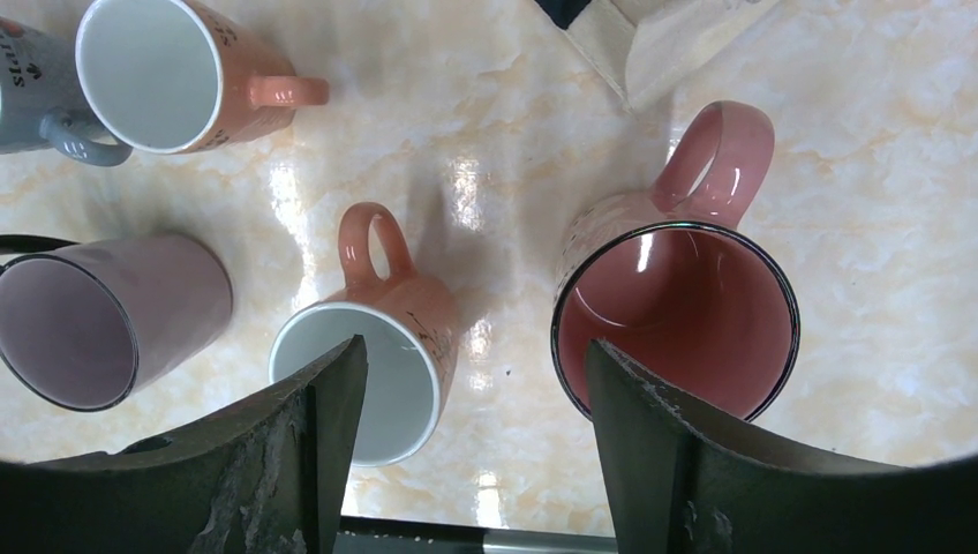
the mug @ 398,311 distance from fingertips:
7.7 centimetres.
